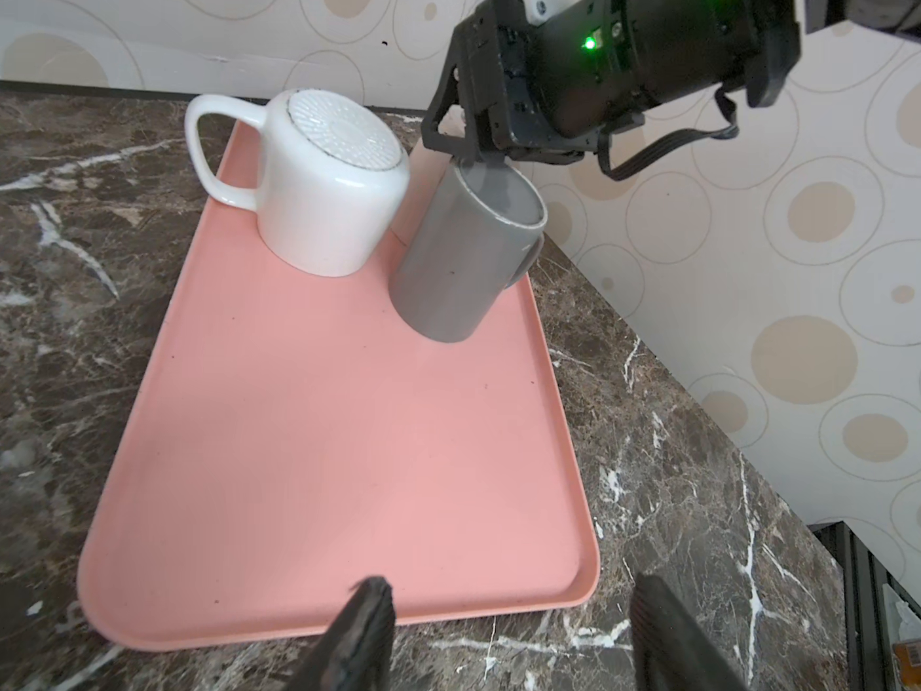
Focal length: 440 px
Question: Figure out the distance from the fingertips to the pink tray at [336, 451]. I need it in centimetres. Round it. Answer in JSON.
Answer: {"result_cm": 19}

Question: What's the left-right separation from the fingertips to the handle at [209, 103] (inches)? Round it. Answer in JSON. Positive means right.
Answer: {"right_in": -7}

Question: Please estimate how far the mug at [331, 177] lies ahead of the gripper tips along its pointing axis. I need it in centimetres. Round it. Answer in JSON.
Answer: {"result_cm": 22}

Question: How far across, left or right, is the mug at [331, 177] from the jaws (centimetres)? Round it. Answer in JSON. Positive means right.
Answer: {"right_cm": -10}

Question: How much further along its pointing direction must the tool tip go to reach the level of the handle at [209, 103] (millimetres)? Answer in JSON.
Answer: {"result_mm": 222}

